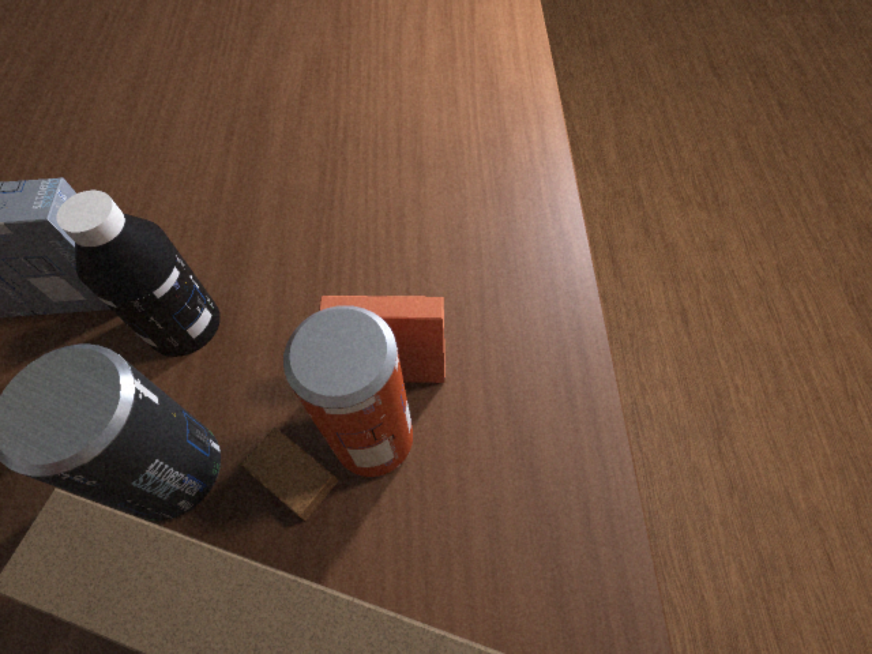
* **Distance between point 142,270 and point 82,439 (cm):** 11.6
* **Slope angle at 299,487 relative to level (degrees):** 0
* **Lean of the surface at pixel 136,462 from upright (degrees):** 0
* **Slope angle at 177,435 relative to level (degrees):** 90
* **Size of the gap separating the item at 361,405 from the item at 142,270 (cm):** 12.1
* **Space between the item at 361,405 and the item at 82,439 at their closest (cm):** 7.4
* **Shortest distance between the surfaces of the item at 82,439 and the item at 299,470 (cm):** 1.8
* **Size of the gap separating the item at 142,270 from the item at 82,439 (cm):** 5.1
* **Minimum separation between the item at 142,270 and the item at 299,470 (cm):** 9.6
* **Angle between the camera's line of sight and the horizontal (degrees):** 61
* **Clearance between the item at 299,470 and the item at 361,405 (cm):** 0.9
